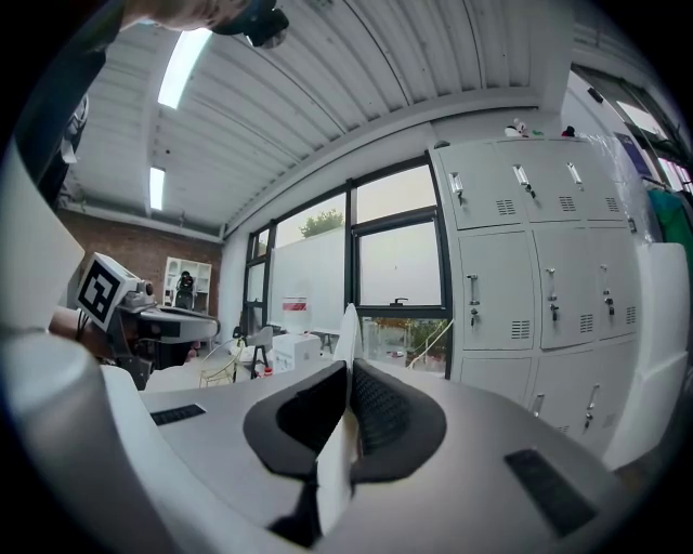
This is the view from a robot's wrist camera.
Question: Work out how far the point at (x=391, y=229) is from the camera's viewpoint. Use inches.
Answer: Estimated at 61.5 in.

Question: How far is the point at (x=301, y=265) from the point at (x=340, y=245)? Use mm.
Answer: Approximately 693 mm.

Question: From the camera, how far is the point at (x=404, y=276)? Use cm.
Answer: The camera is 144.7 cm from the point at (x=404, y=276).

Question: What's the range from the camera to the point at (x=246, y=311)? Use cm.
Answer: I'd estimate 309.0 cm.

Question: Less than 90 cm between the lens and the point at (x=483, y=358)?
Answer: yes

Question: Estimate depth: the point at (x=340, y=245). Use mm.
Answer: Its depth is about 1899 mm.

